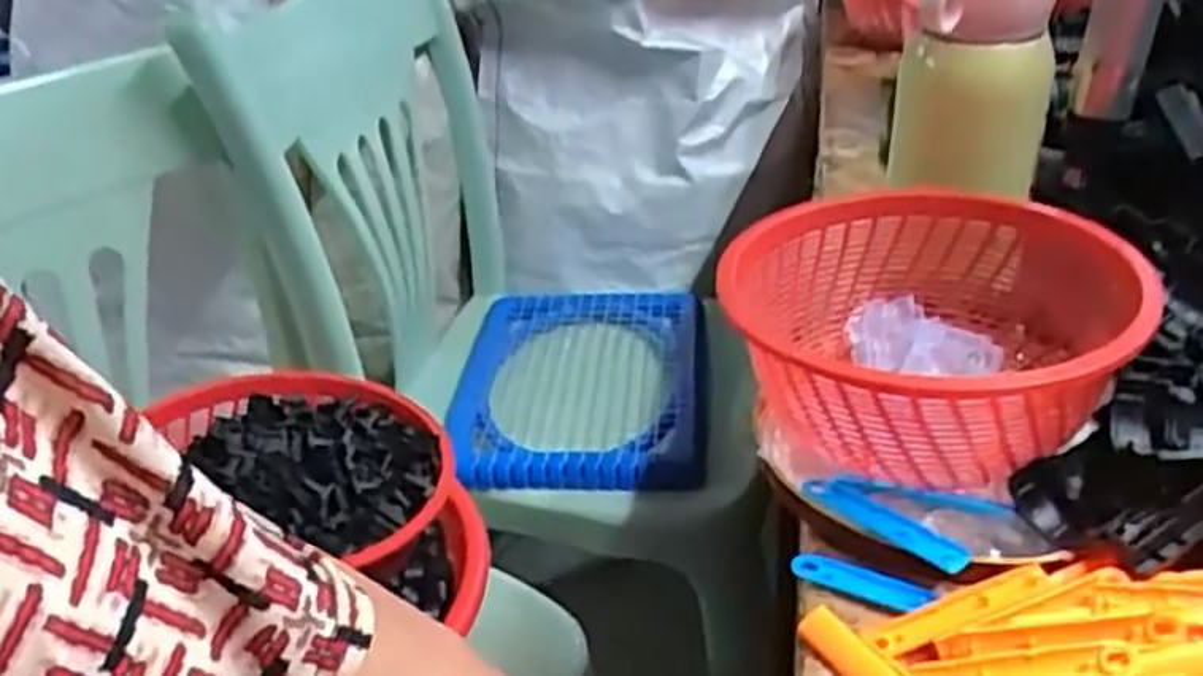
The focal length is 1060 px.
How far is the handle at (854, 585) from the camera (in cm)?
41.8
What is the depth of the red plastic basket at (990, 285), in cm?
48.4
